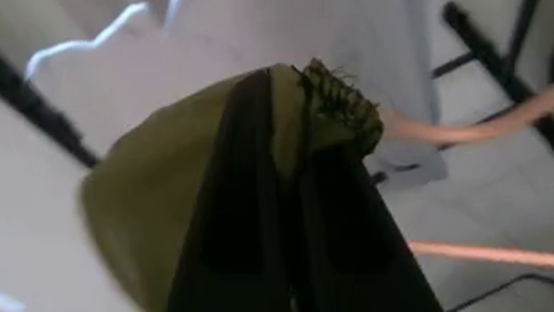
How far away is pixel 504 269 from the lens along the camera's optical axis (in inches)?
42.27

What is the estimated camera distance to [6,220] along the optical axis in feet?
4.176

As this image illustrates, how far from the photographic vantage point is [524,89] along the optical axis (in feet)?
3.873

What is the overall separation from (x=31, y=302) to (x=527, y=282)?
3.036 ft

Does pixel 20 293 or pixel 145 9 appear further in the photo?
pixel 145 9

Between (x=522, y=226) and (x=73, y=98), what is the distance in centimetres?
101.0

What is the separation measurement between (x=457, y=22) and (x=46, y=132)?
91.1 centimetres

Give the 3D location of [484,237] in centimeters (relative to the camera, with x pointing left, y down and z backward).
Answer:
(-37.1, 14.4, -111.6)

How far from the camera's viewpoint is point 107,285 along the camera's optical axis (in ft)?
3.883

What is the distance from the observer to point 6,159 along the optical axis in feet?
4.365

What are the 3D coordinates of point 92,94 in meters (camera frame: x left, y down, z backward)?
(0.448, -0.149, -1.383)

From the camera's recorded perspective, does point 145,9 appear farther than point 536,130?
Yes

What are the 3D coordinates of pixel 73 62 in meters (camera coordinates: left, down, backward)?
(0.514, -0.236, -1.421)

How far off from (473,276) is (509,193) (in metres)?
0.173

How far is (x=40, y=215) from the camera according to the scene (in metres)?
1.268

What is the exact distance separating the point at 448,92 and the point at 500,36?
0.564 ft

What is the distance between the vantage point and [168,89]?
134.7 centimetres

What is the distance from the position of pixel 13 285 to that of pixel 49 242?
0.113 m

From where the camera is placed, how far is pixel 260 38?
53.39 inches

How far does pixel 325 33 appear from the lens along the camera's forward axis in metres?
1.327
